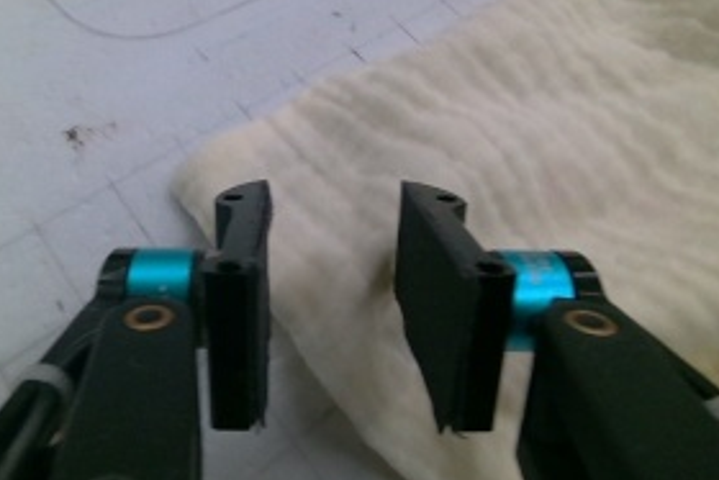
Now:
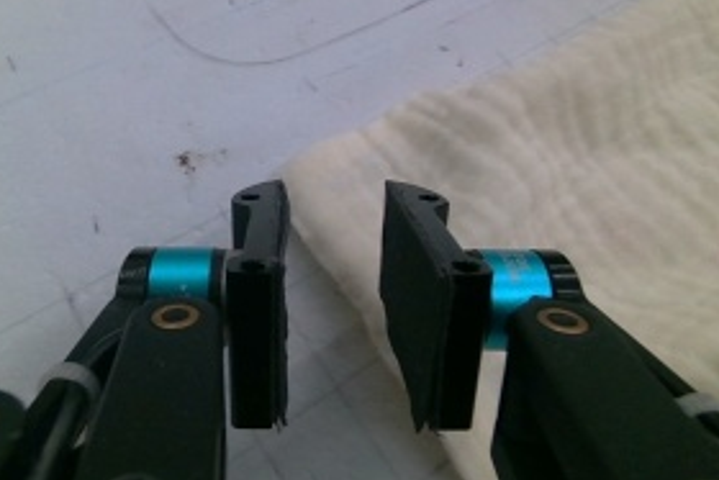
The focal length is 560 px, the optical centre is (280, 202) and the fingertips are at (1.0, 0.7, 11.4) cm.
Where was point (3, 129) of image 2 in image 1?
out of view
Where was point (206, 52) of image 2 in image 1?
[96, 28]
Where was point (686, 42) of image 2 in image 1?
out of view
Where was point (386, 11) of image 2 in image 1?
out of view
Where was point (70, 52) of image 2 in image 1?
out of view
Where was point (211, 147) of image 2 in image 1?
[100, 121]
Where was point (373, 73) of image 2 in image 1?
[266, 41]
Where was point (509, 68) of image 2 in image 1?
[406, 31]
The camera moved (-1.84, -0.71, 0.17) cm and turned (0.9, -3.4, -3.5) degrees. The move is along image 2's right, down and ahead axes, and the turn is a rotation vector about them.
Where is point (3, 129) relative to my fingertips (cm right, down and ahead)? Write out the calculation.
In image 1: out of view, so can't triangulate
Estimated depth ≈ 14.2 cm
Right of the camera = (x − centre x) × depth / focal length = (3 − 280) × 14.2 / 560 = -7.0 cm
Down from the camera = (y − centre y) × depth / focal length = (129 − 202) × 14.2 / 560 = -1.9 cm
From the fingertips = (right, down, depth) − fingertips = (-7.0, -1.9, 14.2) − (1.0, 0.7, 11.4) = (-8.0, -2.6, 2.8) cm
Is that point where the fingertips would close? no
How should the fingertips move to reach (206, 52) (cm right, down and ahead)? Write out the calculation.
In image 1: (96, 28)
Lens distortion: small
Without the rotation = (96, 28) rotated by (-0.9, 3.4, 3.5) degrees = (143, 31)
Shift in x = 143 − 206 = -63 px
Pixels from centre = 143 − 280 = -137 px
Depth = (focal length × move right − pixels from centre × move ahead) / shift = (560 × (-1.84) − (-137) × 0.17) / (-63) = (-1030.4 − (-23.29)) / (-63) = -1007.11 / (-63) = 16.0 cm
Right of the camera = (x − centre x) × depth / focal length = (206 − 280) × 16.0 / 560 = -2.1 cm
Down from the camera = (y − centre y) × depth / focal length = (52 − 202) × 16.0 / 560 = -4.3 cm
From the fingertips = (right, down, depth) − fingertips = (-2.1, -4.3, 16.0) − (1.0, 0.7, 11.4) = (-3.1, -5.0, 4.6) cm
Is that point where the fingertips would close? no
